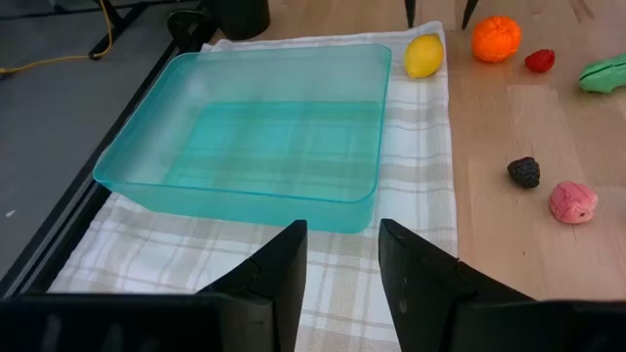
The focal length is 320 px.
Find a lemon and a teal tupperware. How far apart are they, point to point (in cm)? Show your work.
Lemon: pixel (424, 48), depth ≈ 34.8 cm
Teal tupperware: pixel (246, 143), depth ≈ 36.1 cm
Difference in the image plane ≈ 22.4 cm
Depth difference = 36.1 - 34.8 = 1.3 cm
Distance = sqrt(difference in the image plane^2 + depth difference^2) = sqrt(22.4^2 + 1.3^2) = 22.4 cm
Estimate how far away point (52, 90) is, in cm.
216.0
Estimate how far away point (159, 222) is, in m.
0.320
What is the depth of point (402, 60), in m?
0.396
